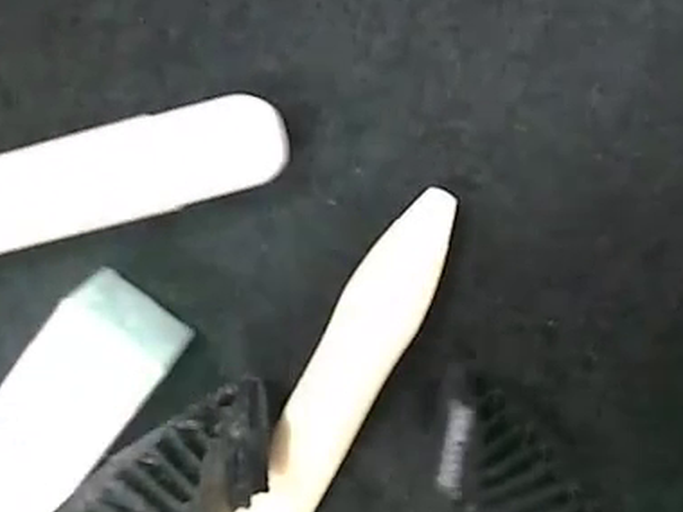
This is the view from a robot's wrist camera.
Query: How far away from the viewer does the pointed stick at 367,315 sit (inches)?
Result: Approximately 4.7 in.
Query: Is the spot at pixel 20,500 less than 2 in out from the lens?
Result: No.
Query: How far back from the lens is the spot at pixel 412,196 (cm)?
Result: Approximately 11.7 cm.
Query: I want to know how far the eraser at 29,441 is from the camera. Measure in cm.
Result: Approximately 12.4 cm.
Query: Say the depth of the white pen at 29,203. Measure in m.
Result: Approximately 0.117 m.
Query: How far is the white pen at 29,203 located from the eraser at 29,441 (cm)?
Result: Approximately 3.7 cm.
